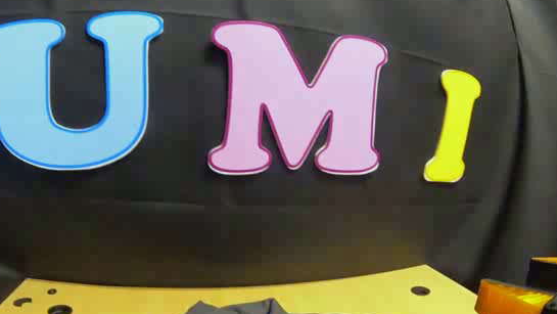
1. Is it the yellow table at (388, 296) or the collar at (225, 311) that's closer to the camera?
The collar
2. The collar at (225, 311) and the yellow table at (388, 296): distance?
Around 0.391 m
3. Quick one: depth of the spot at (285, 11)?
Around 0.558 m
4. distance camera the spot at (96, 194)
Around 0.539 m
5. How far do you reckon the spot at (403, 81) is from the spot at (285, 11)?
Around 0.294 m
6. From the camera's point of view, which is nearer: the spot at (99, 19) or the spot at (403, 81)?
The spot at (99, 19)
